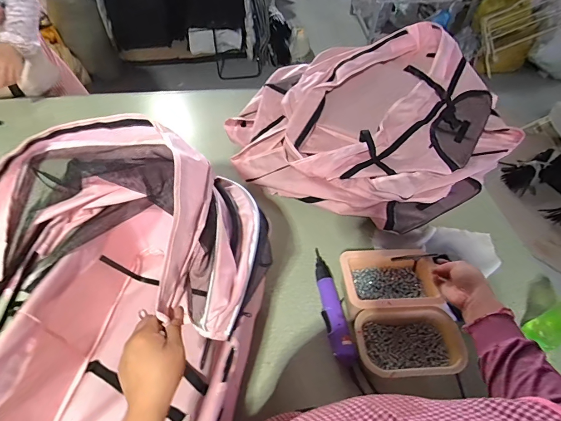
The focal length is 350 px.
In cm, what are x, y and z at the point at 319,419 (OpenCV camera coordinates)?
(3.6, 19.6, 32.6)

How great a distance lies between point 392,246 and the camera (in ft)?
3.008

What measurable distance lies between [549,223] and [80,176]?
241.9cm

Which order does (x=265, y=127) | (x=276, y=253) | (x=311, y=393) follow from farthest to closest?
(x=265, y=127), (x=276, y=253), (x=311, y=393)

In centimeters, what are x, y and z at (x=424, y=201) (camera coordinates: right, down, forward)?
(37.2, -2.4, 90.2)

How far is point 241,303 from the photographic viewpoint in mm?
498

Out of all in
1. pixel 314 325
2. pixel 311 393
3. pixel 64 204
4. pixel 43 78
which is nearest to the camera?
pixel 64 204

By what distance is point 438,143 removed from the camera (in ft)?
3.024

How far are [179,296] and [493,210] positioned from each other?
3.179 ft

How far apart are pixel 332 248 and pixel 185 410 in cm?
49.5

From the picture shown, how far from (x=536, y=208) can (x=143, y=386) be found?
8.171ft

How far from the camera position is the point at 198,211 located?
496 mm

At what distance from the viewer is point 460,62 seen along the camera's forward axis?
104.6 centimetres

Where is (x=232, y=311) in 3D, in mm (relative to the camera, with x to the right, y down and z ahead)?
(-66, 140, 483)

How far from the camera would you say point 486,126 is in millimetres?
1005

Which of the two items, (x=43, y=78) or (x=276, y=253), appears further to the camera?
(x=43, y=78)

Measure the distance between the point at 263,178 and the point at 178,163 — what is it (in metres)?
0.521

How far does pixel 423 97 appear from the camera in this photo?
1030 millimetres

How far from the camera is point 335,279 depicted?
2.789ft

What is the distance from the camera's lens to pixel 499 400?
0.308 metres

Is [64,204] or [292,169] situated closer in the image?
[64,204]

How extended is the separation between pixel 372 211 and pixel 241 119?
1.730ft

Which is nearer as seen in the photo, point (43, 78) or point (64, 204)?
point (64, 204)
